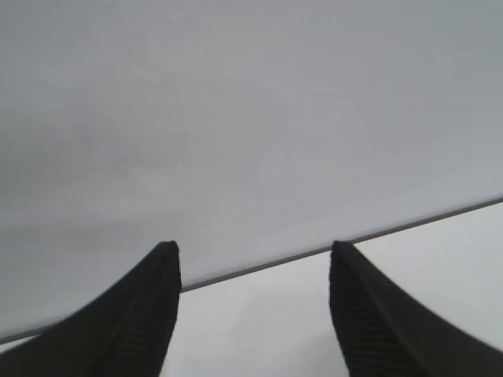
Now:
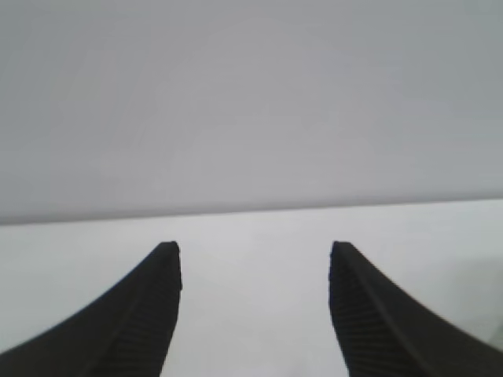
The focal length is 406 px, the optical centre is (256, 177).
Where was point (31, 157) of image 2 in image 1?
out of view
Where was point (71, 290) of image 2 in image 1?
out of view
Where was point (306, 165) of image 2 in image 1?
hidden
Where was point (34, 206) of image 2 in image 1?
out of view
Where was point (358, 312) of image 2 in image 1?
on the gripper
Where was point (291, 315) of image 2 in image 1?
out of view
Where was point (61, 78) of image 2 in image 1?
out of view
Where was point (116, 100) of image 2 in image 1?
out of view
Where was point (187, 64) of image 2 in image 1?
out of view
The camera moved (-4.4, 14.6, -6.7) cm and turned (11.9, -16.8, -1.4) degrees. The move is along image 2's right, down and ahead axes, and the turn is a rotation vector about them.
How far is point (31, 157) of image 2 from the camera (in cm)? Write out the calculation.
In image 1: out of view, so can't triangulate
Depth by eye ≈ 30.0 cm
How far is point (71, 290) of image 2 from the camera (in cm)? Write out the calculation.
In image 1: out of view, so can't triangulate
Depth by eye ≈ 29.0 cm
